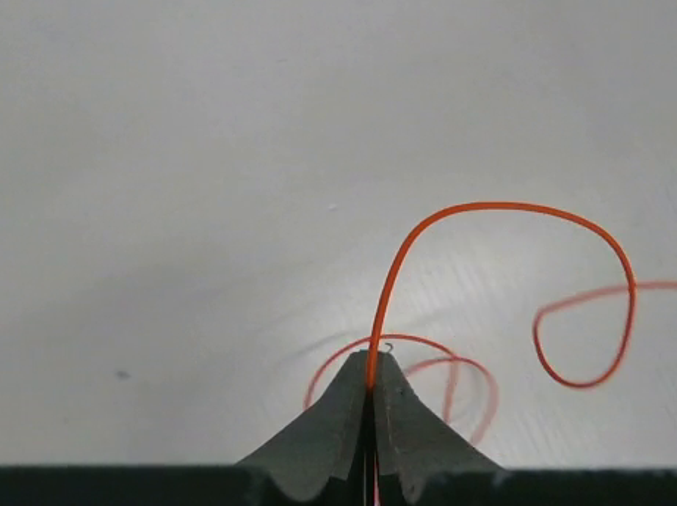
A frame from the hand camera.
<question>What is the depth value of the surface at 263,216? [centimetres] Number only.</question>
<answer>31</answer>
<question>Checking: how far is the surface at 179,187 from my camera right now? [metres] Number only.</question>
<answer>0.30</answer>
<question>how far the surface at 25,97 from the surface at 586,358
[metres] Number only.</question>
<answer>0.33</answer>
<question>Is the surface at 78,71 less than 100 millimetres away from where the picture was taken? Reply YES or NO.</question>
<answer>NO.</answer>
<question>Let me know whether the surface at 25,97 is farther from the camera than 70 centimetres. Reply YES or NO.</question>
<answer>NO.</answer>
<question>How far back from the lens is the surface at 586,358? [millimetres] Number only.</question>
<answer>315</answer>
